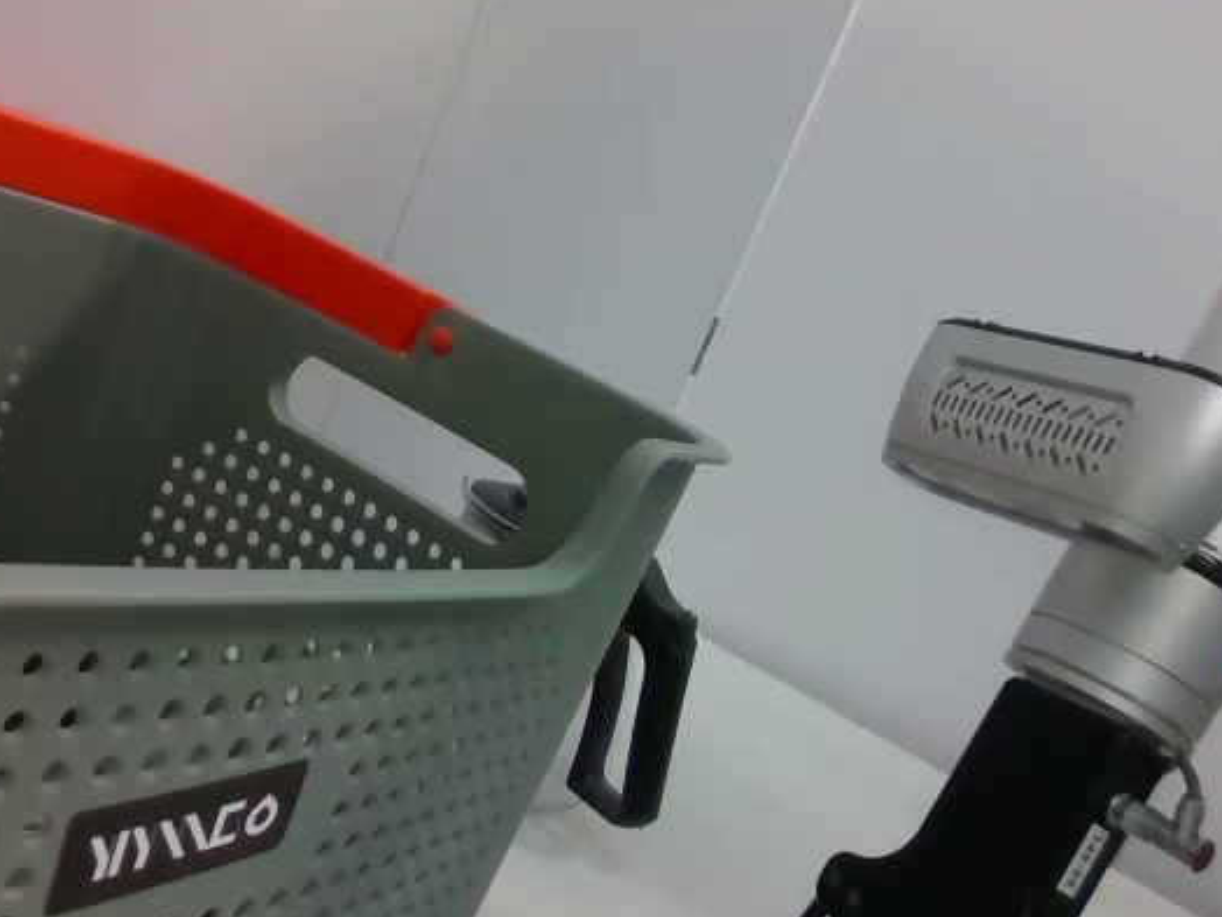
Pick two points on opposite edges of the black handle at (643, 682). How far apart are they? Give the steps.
Real span ≈ 9.7 cm
Edge pixels: (606, 820), (669, 590)
Span in the image = √((669 − 606)² + (820 − 590)²) = 238 px
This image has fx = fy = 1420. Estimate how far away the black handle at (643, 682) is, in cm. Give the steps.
Depth = focal length × real span ÷ span in the image = 1420 × 9.7 ÷ 238 = 57.9 cm
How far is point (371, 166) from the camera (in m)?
0.613
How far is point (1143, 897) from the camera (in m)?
0.861
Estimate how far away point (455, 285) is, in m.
0.706
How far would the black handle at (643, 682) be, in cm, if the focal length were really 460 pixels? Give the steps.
Depth = focal length × real span ÷ span in the image = 460 × 9.7 ÷ 238 = 18.7 cm
